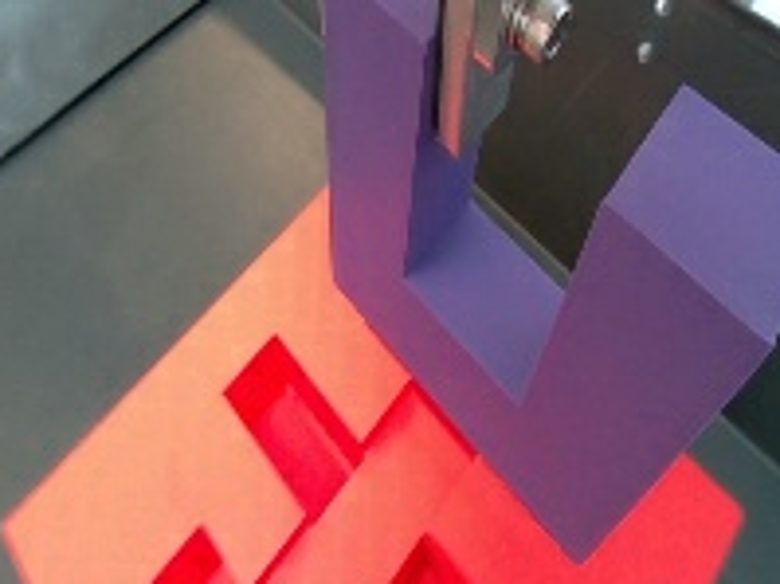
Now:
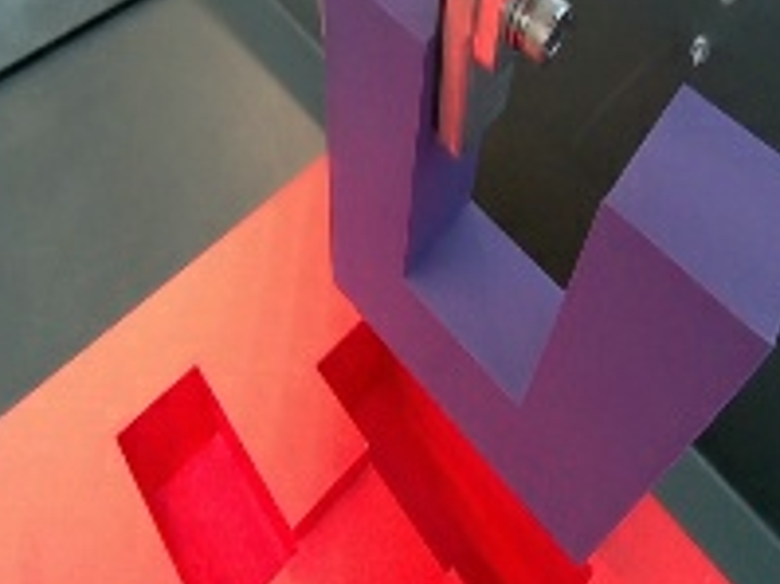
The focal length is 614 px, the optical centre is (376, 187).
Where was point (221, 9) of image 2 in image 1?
[246, 28]
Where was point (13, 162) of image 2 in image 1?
[89, 183]
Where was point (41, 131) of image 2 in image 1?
[107, 154]
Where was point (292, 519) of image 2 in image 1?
[359, 435]
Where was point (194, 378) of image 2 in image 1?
[275, 343]
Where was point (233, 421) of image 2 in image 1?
[308, 370]
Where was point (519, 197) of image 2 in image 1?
[512, 170]
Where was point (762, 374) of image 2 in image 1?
hidden
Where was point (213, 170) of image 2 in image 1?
[257, 172]
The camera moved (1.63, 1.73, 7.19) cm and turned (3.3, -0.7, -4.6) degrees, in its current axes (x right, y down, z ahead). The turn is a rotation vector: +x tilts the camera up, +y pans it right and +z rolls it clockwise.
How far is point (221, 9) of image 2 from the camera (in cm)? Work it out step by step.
In image 1: (246, 28)
Lens distortion: small, but non-square pixels can throw off triangulation
Depth by eye ≈ 42.6 cm
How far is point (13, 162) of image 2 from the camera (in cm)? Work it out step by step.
In image 1: (89, 183)
Lens distortion: small
Corrected for the turn = (89, 183) rotated by (-3.3, 0.7, 4.6) degrees = (98, 196)
Shift in x = 98 - 13 = 85 px
Pixels from centre = 98 - 376 = -278 px
Depth = (focal length * move right - pixels from centre * move ahead) / shift = (614 * 1.63 - (-278) * 7.19) / 85 = (1000.82 - (-1998.82)) / 85 = 2999.64 / 85 = 35.3 cm
